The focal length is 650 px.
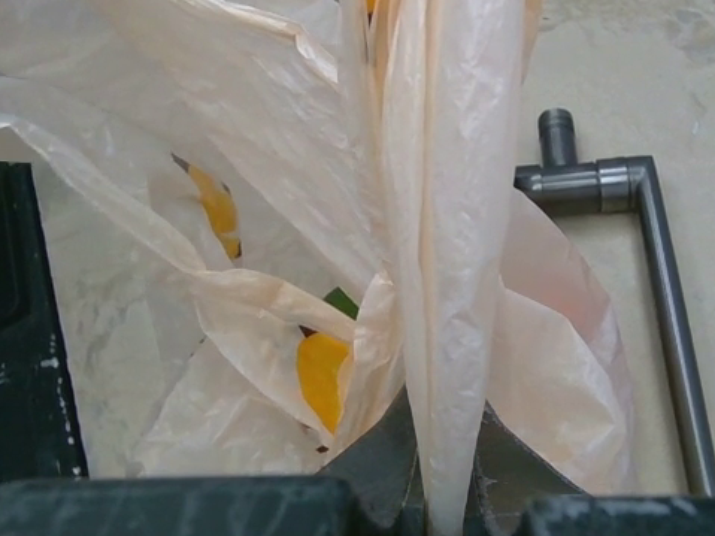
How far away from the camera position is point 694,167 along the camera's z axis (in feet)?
1.080

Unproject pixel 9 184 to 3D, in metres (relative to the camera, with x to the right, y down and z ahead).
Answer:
(-0.231, -0.056, 0.475)

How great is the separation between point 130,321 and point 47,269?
3.14 inches

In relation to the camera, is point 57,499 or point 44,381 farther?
point 44,381

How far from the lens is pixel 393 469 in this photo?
86 mm

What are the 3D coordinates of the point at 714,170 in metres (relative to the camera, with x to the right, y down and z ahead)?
(0.191, -0.052, 0.324)

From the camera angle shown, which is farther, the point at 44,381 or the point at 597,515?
the point at 44,381

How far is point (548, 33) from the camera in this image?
15.93 inches

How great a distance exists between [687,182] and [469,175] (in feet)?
1.014

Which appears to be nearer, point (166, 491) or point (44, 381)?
point (166, 491)

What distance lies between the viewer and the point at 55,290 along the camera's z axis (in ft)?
1.394

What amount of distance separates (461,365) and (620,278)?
0.259 m

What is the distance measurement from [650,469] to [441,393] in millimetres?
232

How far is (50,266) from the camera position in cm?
43.8

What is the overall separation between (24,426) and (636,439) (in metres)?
0.321

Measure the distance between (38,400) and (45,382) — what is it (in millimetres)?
10

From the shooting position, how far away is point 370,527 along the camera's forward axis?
0.040 meters

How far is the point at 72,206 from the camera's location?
0.456 m

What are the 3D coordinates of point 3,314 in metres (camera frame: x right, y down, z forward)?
(-0.206, 0.028, 0.414)

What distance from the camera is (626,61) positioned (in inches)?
14.77

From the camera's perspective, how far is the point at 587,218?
1.094 feet
